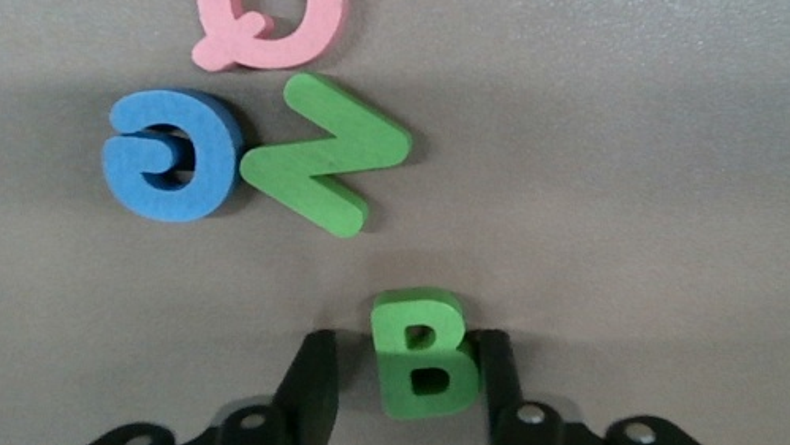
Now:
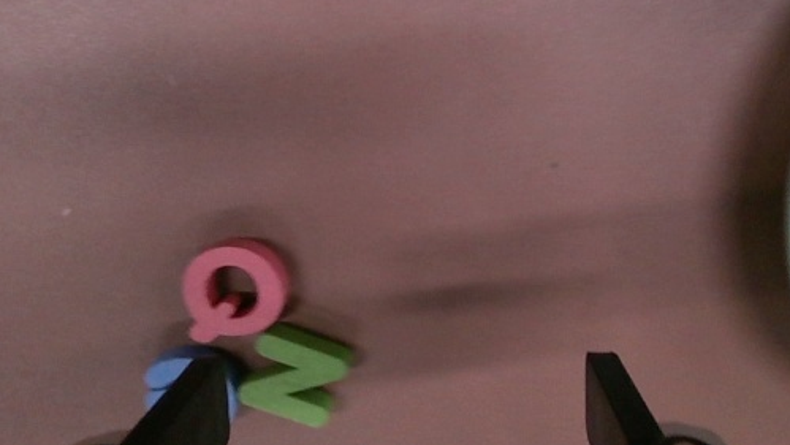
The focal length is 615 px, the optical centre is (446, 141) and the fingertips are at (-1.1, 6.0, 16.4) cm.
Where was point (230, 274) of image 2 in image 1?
out of view
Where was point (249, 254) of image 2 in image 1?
out of view
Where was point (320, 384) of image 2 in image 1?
[365, 167]
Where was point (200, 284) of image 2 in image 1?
out of view
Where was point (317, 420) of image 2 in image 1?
[346, 227]
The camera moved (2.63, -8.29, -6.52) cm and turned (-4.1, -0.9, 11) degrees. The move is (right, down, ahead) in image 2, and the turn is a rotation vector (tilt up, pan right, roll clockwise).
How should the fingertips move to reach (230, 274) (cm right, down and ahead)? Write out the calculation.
Match in image 1: out of view, so can't triangulate
Estimated depth ≈ 20.5 cm
Right of the camera = (x - centre x) * depth / focal length = (230 - 446) * 20.5 / 615 = -7.2 cm
Down from the camera = (y - centre y) * depth / focal length = (274 - 141) * 20.5 / 615 = 4.4 cm
Offset = (right, down, depth) - fingertips = (-7.2, 4.4, 20.5) - (-1.1, 6.0, 16.4) = (-6.1, -1.6, 4.1) cm
Between the fingers? no
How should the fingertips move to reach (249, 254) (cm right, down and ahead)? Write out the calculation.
Match in image 1: out of view, so can't triangulate
Estimated depth ≈ 19.5 cm
Right of the camera = (x - centre x) * depth / focal length = (249 - 446) * 19.5 / 615 = -6.2 cm
Down from the camera = (y - centre y) * depth / focal length = (254 - 141) * 19.5 / 615 = 3.6 cm
Offset = (right, down, depth) - fingertips = (-6.2, 3.6, 19.5) - (-1.1, 6.0, 16.4) = (-5.1, -2.4, 3.1) cm
Between the fingers? no
